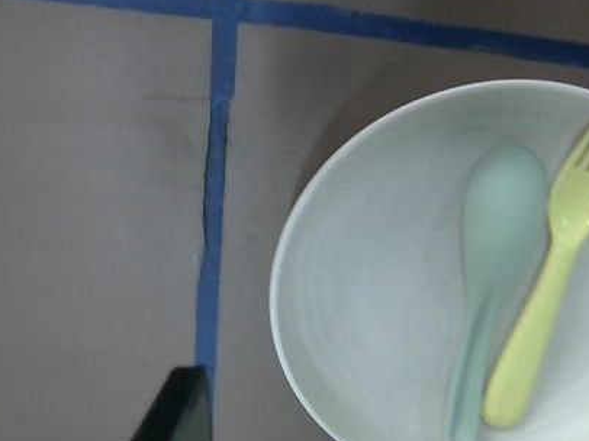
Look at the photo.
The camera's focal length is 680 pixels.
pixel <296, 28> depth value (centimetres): 27
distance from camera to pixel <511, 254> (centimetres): 30
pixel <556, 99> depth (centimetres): 26
